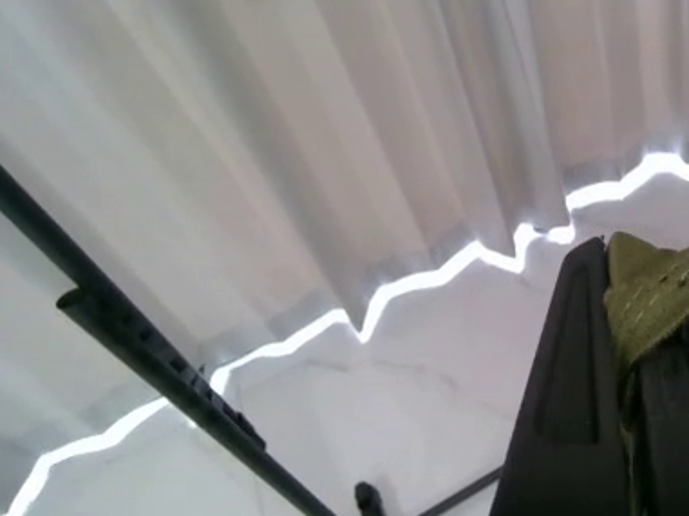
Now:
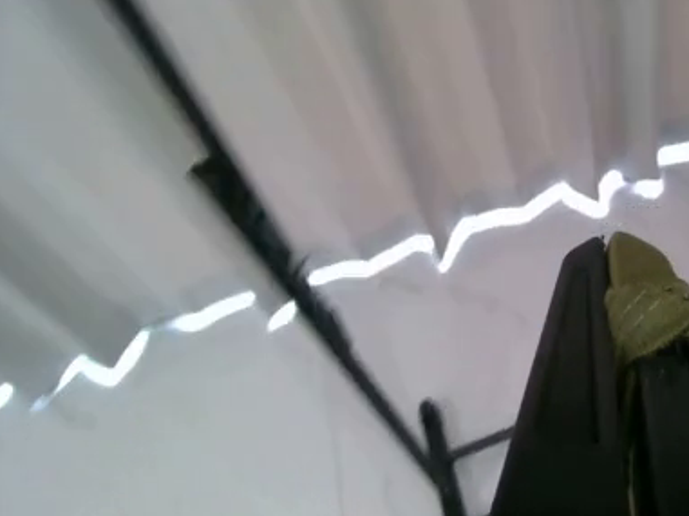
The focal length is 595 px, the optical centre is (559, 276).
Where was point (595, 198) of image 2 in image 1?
[511, 252]
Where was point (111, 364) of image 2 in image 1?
[5, 506]
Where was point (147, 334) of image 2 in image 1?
[47, 464]
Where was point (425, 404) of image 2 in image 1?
[360, 488]
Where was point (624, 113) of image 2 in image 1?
[525, 166]
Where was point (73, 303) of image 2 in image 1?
out of view
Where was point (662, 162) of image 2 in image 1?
[571, 207]
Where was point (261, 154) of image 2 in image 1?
[156, 254]
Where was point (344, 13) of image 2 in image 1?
[227, 106]
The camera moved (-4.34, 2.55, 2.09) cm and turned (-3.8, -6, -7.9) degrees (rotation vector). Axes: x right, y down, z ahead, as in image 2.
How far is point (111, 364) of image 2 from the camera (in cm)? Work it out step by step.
Same point in image 1: (5, 506)
Lens distortion: too large to triangulate
Depth ≈ 130.2 cm
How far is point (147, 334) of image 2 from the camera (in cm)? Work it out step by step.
Same point in image 1: (47, 464)
Lens distortion: too large to triangulate
Depth ≈ 135.3 cm
